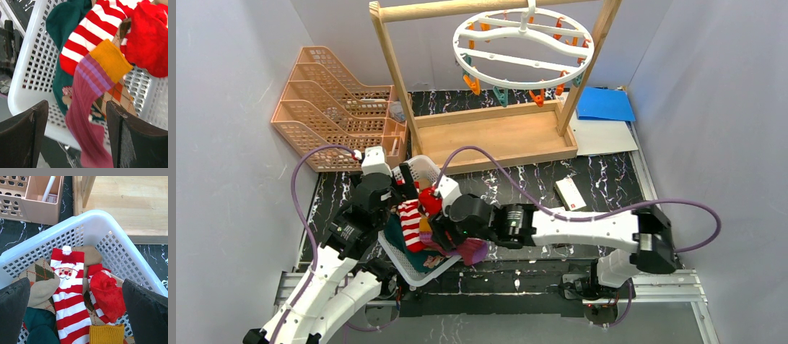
- the argyle sock at <38, 274> left or right of hand: Left
- approach-axis distance from the gripper tips to the white basket at <86, 217>: 16 cm
- the dark teal sock at <40, 326> depth (from camera): 25 cm
- the dark teal sock at <40, 326> left/right of gripper: Left
